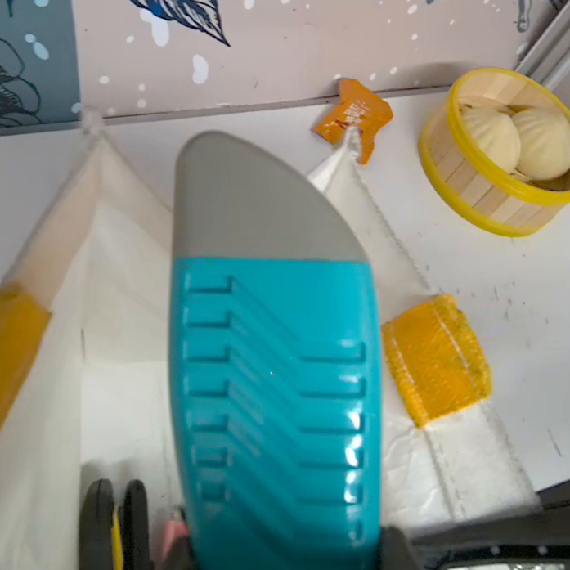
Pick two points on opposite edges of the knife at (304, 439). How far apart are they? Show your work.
Real size ~ 3.0 cm
Endpoints: (175, 439), (381, 439)
Size in pixels = 381 - 175 = 206 px
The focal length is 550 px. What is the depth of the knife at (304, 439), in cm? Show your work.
Depth = focal length * real size / size in pixels = 550 * 3.0 / 206 = 8.0 cm
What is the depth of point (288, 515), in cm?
7.9
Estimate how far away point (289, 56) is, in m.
0.57
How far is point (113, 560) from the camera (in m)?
0.31
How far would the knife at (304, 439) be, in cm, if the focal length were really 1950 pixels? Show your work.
Depth = focal length * real size / size in pixels = 1950 * 3.0 / 206 = 28.4 cm
